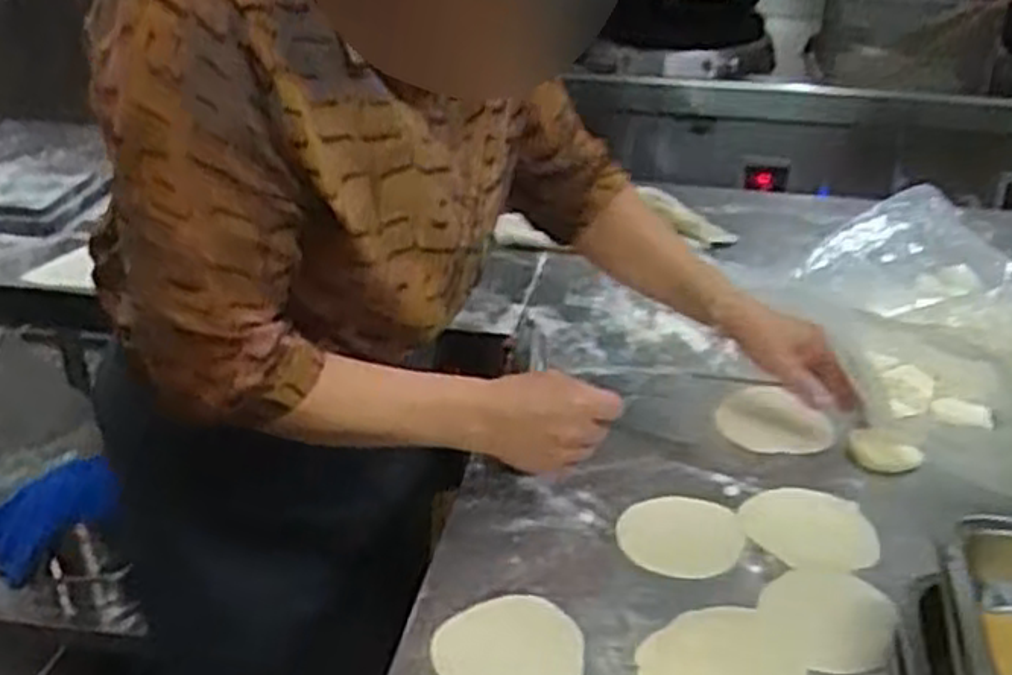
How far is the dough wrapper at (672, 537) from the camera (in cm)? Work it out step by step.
Opposite edges: (616, 537), (745, 537)
Real size ≈ 10.8 cm
Size in pixels = 745 − 616 = 129 px
Focal length ≈ 1010 px
Distance = focal length × real size / size in pixels = 1010 × 10.8 / 129 = 84.6 cm
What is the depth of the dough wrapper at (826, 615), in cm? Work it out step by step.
Opposite edges: (757, 608), (895, 608)
Real size ≈ 10.5 cm
Size in pixels = 895 − 757 = 138 px
Distance = focal length × real size / size in pixels = 1010 × 10.5 / 138 = 76.8 cm
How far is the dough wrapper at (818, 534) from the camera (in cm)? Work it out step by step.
Opposite edges: (741, 524), (877, 533)
Real size ≈ 11.5 cm
Size in pixels = √((877 − 741)² + (533 − 524)²) = 136 px
Distance = focal length × real size / size in pixels = 1010 × 11.5 / 136 = 85.4 cm
